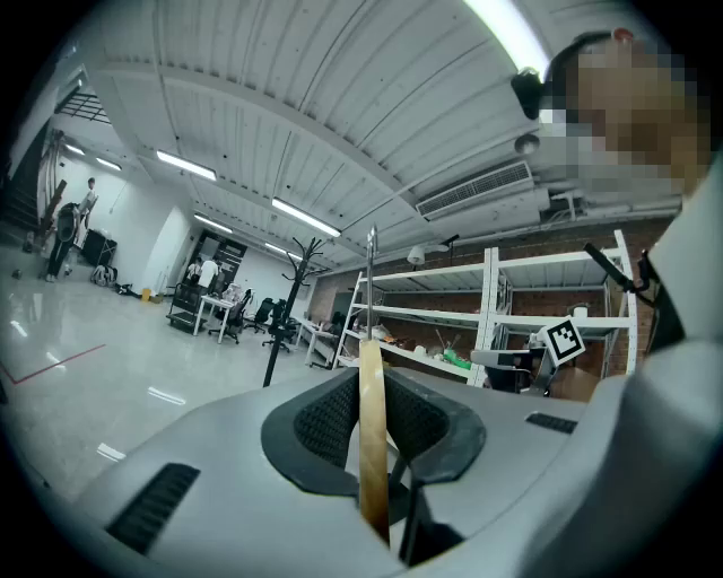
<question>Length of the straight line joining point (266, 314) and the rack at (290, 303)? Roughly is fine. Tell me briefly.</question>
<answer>The rack at (290, 303) lies at a distance from point (266, 314) of about 4.5m.</answer>
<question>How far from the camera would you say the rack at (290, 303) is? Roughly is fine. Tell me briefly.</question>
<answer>The rack at (290, 303) appears at a camera distance of 1.2m.</answer>
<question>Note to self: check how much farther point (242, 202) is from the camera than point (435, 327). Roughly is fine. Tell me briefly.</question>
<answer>The additional distance from the camera to point (242, 202), beyond point (435, 327), is 1.1m.</answer>
